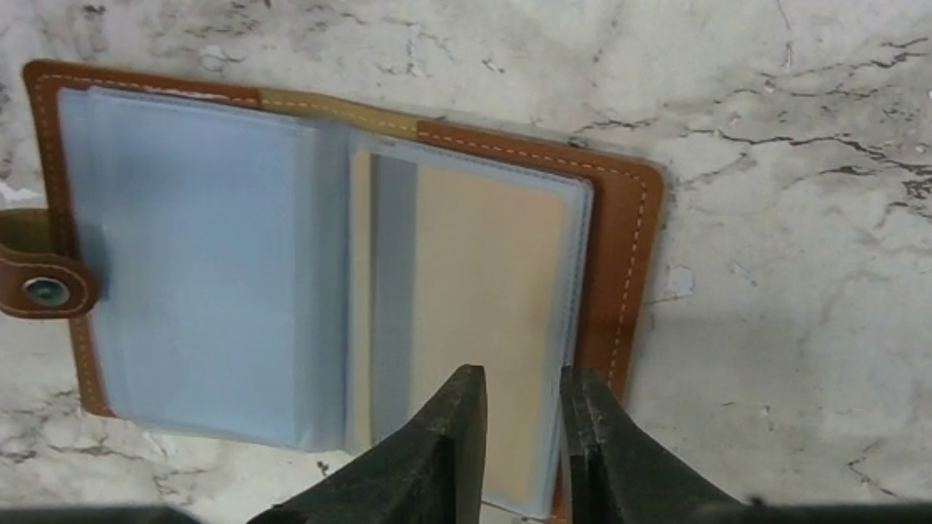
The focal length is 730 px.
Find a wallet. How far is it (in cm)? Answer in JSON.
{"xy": [289, 249], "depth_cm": 18.1}
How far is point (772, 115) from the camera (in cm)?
14.6
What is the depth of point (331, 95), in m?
0.18
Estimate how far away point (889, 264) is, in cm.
14.9
